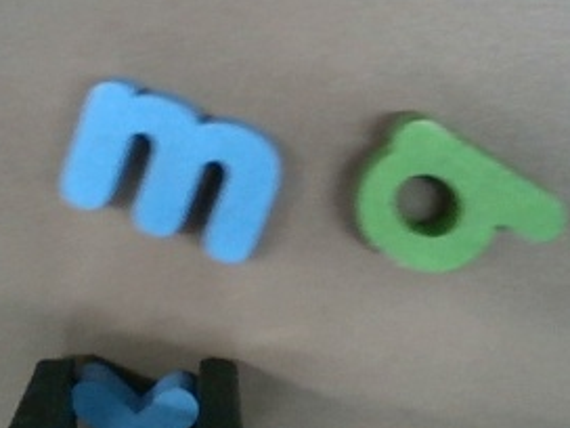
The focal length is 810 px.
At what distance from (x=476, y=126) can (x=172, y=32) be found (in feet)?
0.19

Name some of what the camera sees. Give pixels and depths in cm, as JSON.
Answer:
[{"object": "round green letter", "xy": [447, 202], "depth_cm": 15.1}]

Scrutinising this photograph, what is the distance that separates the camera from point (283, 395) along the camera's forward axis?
0.531 ft

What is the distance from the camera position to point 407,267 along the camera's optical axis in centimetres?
15.5

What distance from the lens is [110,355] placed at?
0.523ft

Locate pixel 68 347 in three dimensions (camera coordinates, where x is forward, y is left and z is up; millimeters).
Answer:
(159, 43, -26)

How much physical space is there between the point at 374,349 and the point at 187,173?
0.163ft

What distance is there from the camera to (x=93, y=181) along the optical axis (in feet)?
0.47

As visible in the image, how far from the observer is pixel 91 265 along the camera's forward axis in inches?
6.09

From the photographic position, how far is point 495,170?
14.2 cm

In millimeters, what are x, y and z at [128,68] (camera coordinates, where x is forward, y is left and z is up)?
(145, 29, 27)

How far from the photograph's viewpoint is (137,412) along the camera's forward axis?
154mm

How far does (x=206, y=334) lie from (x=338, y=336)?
2.5 cm

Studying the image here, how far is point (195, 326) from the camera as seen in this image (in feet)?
0.52

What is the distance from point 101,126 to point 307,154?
37mm
